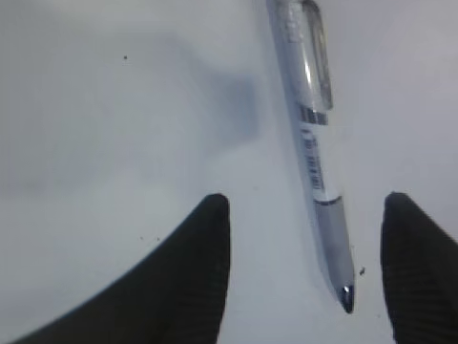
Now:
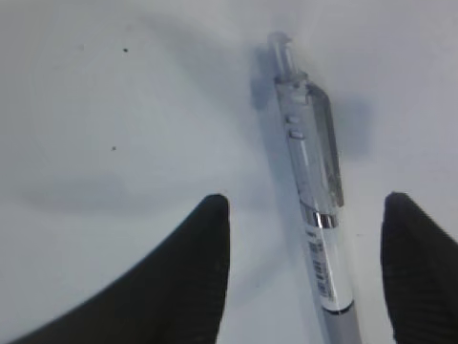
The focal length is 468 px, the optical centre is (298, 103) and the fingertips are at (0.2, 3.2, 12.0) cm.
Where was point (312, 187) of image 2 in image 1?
[307, 86]
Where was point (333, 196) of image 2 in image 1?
[324, 101]
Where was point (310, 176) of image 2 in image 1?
[305, 76]
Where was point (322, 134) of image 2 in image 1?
[314, 41]
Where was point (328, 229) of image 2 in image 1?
[320, 126]
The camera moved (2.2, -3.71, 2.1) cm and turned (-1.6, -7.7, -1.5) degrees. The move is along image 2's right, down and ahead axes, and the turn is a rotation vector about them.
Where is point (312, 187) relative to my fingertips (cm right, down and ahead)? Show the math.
Match in image 1: (307, 86)
Lens distortion: small
Corrected for the turn = (307, 86) rotated by (1.6, 7.7, 1.5) degrees = (371, 74)
Shift in y = 74 - 187 = -113 px
Pixels from centre = 74 - 103 = -29 px
Depth = (focal length · move down - pixels from centre · move ahead) / shift = (468 · (-3.71) - (-29) · 2.1) / (-113) = (-1736.28 - (-60.9)) / (-113) = -1675.38 / (-113) = 14.8 cm
Right of the camera = (x - centre x) · depth / focal length = (312 - 298) · 14.8 / 468 = 0.4 cm
Down from the camera = (y - centre y) · depth / focal length = (187 - 103) · 14.8 / 468 = 2.7 cm
From the fingertips = (right, down, depth) - fingertips = (0.4, 2.7, 14.8) - (0.2, 3.2, 12.0) = (0.2, -0.5, 2.8) cm
Would the fingertips close on that exact spot? no
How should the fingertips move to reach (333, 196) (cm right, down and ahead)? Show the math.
Match in image 1: (324, 101)
Lens distortion: small
Corrected for the turn = (324, 101) rotated by (1.6, 7.7, 1.5) degrees = (388, 89)
Shift in y = 89 - 196 = -107 px
Pixels from centre = 89 - 103 = -14 px
Depth = (focal length · move down - pixels from centre · move ahead) / shift = (468 · (-3.71) - (-14) · 2.1) / (-107) = (-1736.28 - (-29.4)) / (-107) = -1706.88 / (-107) = 16.0 cm
Right of the camera = (x - centre x) · depth / focal length = (333 - 298) · 16.0 / 468 = 1.2 cm
Down from the camera = (y - centre y) · depth / focal length = (196 - 103) · 16.0 / 468 = 3.2 cm
From the fingertips = (right, down, depth) - fingertips = (1.2, 3.2, 16.0) - (0.2, 3.2, 12.0) = (1.0, 0.0, 4.0) cm
Would the fingertips close on that exact spot? no
